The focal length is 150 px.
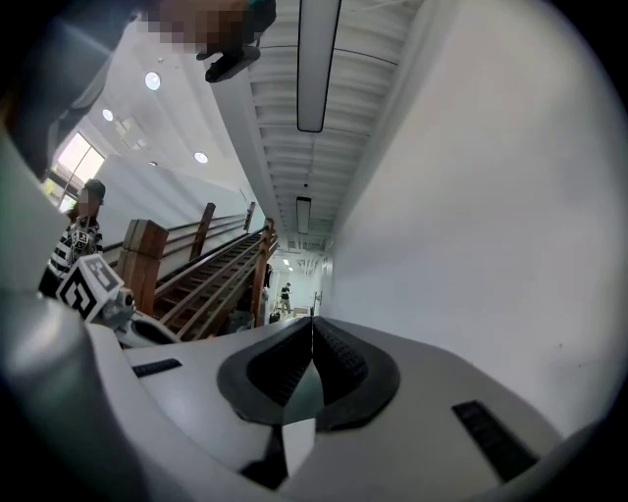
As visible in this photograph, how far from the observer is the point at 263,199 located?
2.017 meters

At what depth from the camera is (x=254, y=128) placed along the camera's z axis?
1085 millimetres

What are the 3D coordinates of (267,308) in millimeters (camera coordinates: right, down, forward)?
(-981, 1202, 2798)

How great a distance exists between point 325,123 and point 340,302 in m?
1.952

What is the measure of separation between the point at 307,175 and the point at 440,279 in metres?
1.784

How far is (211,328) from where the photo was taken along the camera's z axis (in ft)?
4.036

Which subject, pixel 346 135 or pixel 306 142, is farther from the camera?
pixel 306 142

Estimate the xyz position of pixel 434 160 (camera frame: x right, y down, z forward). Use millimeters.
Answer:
(478, -360, 454)

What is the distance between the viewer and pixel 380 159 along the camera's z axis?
0.967 metres

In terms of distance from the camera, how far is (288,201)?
2385 millimetres

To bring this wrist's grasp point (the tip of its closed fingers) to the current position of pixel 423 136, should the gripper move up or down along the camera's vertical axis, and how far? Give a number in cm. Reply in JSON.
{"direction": "up", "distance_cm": 56.4}

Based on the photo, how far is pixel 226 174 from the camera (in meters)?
3.050

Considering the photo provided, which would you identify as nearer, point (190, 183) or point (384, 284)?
point (384, 284)

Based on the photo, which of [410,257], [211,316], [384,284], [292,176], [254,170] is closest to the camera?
[410,257]

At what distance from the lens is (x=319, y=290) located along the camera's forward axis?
3415 mm

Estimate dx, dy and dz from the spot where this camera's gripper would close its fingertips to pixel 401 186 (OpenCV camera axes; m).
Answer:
(0.471, -0.390, 0.599)

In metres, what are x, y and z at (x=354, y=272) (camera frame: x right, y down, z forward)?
(0.380, 0.229, 1.425)

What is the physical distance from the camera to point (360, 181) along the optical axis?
1427 mm

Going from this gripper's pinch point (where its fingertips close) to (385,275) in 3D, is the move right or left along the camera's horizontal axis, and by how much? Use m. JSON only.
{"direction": "right", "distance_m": 0.423}

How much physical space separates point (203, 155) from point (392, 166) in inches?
143.71

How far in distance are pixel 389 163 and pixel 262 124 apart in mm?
1189

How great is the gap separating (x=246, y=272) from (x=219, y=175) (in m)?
2.687

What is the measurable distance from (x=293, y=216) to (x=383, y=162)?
2.153 meters

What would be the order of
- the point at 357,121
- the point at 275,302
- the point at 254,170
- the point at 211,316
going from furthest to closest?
the point at 275,302 → the point at 254,170 → the point at 211,316 → the point at 357,121

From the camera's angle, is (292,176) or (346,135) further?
(292,176)

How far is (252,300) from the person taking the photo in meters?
2.264

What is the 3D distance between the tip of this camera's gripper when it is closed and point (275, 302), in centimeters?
387.9
